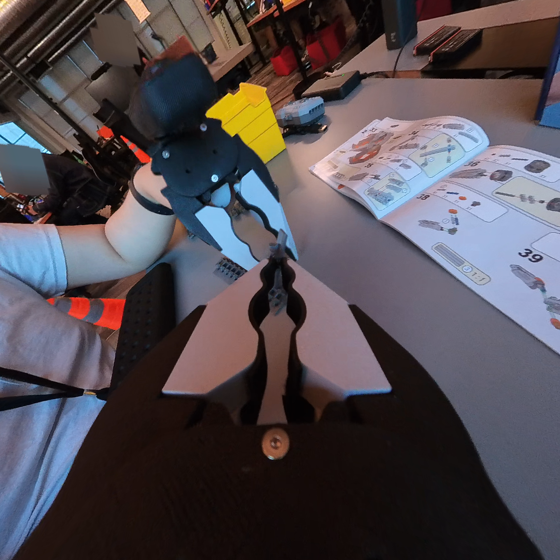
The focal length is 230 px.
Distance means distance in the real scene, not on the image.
Please determine how far apart pixel column 9, row 31 and pixel column 495, row 241 are. A rough figure will do.
Answer:
701 cm
Please determine how far apart pixel column 271, row 390 and pixel column 313, row 14 are. A rough figure will do.
Answer:
381 cm
Please determine how far apart pixel column 520, row 135 and pixel column 524, row 376 are. A rough figure will do.
Answer:
23 cm
Range to pixel column 271, row 390? A rough figure will do.
Answer:
20 cm
So is pixel column 9, row 31 further from the camera than 240 cm, would you say?
Answer:
Yes
How far does the camera sit from pixel column 313, row 14? A rough figure will do.
Answer:
255 cm
